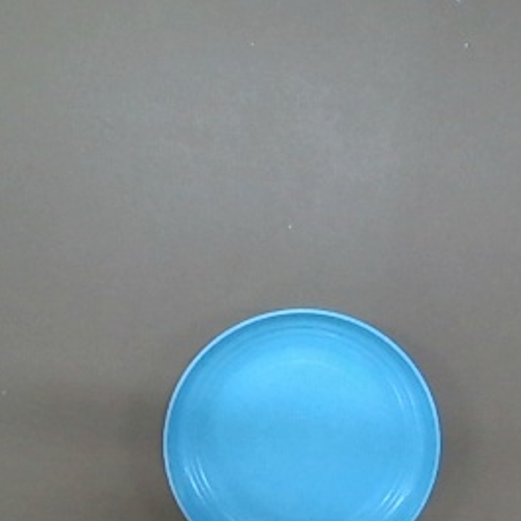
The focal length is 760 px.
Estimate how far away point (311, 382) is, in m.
0.558
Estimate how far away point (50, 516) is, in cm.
57.4
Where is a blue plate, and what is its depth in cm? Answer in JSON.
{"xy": [303, 433], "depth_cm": 56.3}
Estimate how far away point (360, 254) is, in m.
0.552
